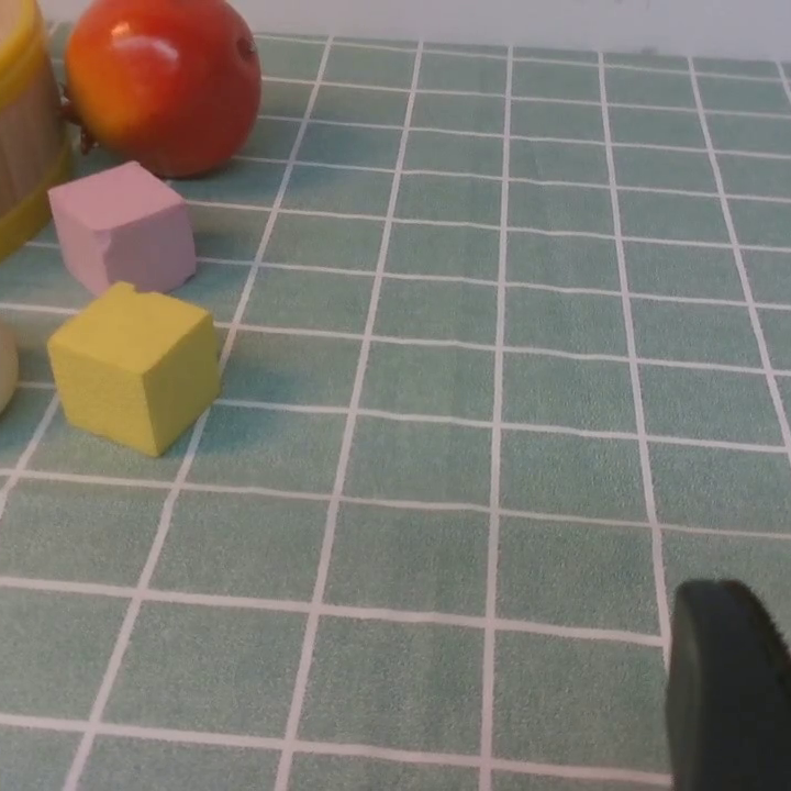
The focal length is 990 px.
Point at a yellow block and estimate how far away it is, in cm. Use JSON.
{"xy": [134, 349], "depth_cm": 29.3}
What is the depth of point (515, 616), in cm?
27.4
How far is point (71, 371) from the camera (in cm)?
29.9
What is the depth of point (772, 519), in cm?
30.5
